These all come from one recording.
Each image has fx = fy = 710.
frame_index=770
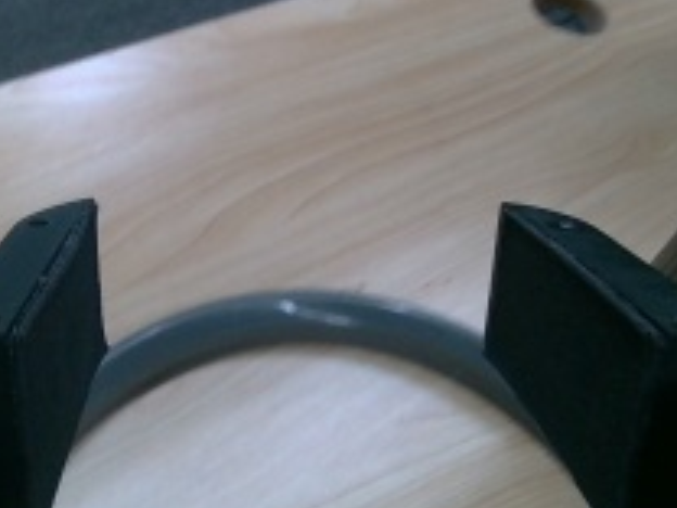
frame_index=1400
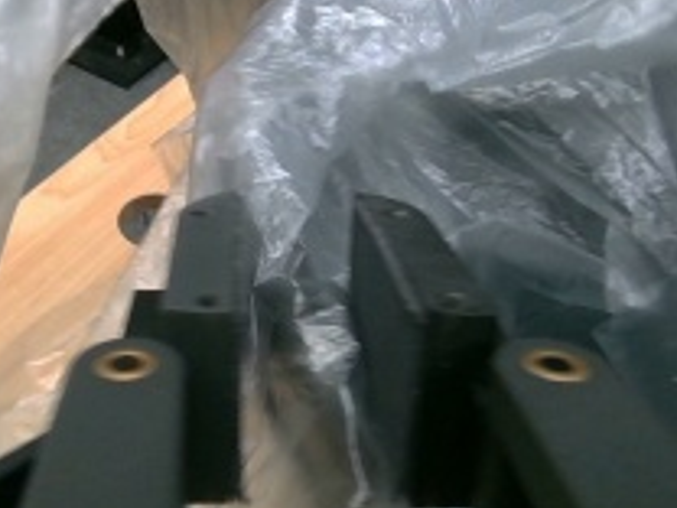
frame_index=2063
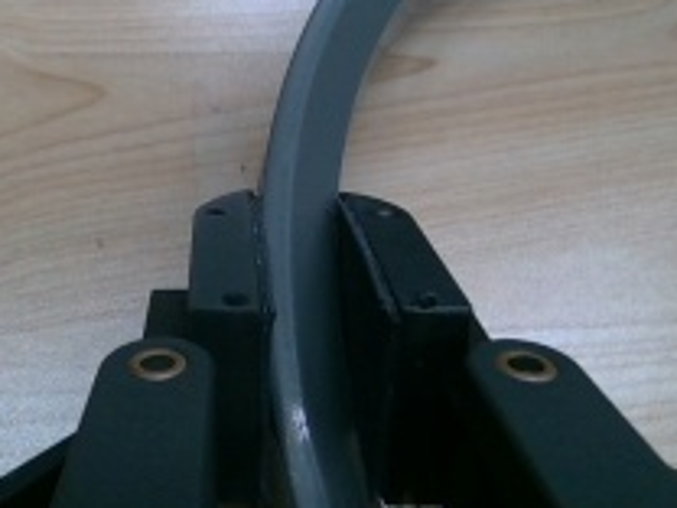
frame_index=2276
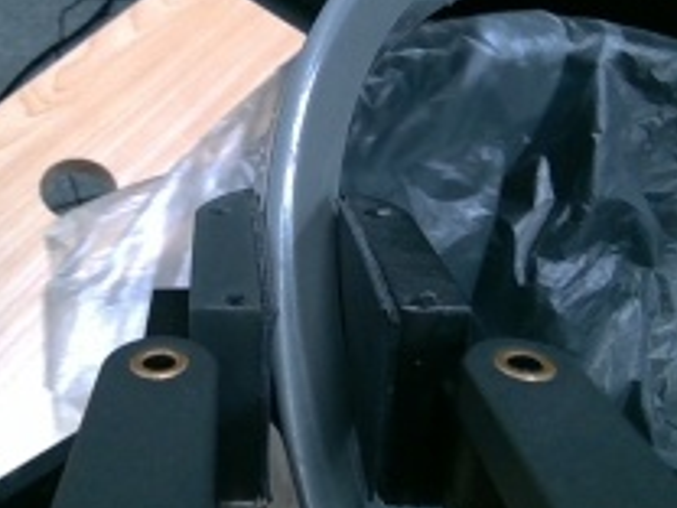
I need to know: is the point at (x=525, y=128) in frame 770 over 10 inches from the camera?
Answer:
Yes.
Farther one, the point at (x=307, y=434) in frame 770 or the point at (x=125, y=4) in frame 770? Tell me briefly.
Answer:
I'd go with the point at (x=125, y=4) in frame 770.
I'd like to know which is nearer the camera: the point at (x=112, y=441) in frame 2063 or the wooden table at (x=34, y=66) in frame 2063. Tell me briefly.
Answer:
The point at (x=112, y=441) in frame 2063.
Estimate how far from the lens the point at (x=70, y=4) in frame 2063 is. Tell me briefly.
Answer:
5.7 inches from the camera.
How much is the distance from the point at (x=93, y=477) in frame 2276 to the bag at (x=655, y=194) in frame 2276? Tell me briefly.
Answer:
That's roughly 8.5 inches.
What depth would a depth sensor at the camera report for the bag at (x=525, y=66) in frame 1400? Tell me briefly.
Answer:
It's 5.7 inches away.
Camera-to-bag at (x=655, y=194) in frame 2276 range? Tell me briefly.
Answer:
It's roughly 9.2 inches from the lens.
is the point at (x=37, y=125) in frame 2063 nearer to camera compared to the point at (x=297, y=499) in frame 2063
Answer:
No.
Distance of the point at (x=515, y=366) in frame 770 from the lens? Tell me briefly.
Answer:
It's about 4.0 inches away.
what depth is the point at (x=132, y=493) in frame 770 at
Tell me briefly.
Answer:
Roughly 9.8 inches.
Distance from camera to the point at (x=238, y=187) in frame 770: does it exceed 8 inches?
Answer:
Yes.
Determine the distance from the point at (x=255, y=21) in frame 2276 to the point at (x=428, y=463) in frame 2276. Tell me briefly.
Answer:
About 21.4 inches apart.
